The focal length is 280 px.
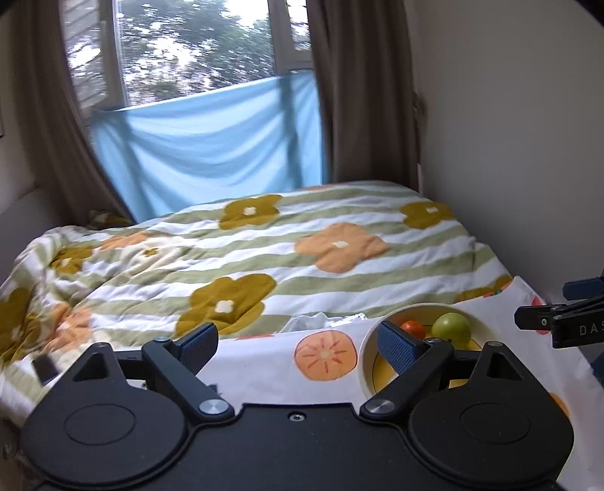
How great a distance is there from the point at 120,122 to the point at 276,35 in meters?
0.974

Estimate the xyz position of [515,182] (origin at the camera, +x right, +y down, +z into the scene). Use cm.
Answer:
(75.0, -27.3, 72.7)

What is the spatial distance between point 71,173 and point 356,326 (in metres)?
1.721

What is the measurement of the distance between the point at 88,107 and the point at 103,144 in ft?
0.853

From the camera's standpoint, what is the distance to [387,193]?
1.203 metres

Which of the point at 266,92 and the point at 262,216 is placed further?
the point at 266,92

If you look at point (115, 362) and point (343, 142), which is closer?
point (115, 362)

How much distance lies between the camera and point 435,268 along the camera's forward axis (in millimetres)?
736

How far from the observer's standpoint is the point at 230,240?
1010mm

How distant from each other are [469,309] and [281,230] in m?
0.745

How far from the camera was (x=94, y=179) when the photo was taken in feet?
4.077

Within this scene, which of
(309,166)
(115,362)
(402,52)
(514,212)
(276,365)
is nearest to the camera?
(115,362)

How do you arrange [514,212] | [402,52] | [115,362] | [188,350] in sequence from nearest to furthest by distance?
[115,362], [188,350], [514,212], [402,52]

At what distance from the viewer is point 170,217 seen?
3.967 ft

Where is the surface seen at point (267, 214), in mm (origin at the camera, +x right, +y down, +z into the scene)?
(-125, -193, 1134)

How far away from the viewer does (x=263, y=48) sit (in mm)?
1164

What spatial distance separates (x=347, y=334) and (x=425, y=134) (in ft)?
4.134

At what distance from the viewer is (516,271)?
2.630 feet

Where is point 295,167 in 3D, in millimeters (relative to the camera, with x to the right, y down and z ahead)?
(-15, -537, 1539)

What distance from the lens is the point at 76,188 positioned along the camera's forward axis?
1247mm

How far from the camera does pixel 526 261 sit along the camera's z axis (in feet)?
2.444

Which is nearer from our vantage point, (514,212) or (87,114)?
(514,212)

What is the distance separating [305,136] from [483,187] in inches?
38.20
